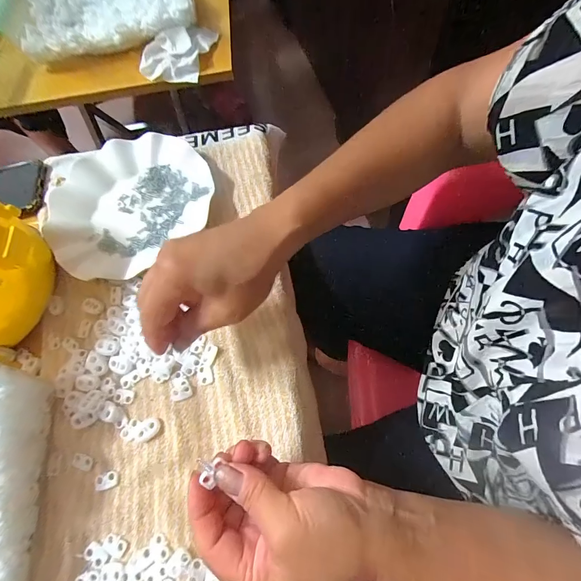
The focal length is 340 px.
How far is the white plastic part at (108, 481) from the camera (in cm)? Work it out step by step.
Edges: (94, 485), (119, 476)
Real size ≈ 2.2 cm
Size in the image = √((119 - 94)² + (485 - 476)²) = 27 px
Distance = focal length × real size / size in the image = 340 × 2.2 / 27 = 27.7 cm
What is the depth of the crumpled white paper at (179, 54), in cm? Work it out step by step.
Edges: (139, 71), (219, 35)
Real size ≈ 12.6 cm
Size in the image = √((219 - 139)² + (71 - 35)²) = 88 px
Distance = focal length × real size / size in the image = 340 × 12.6 / 88 = 48.7 cm
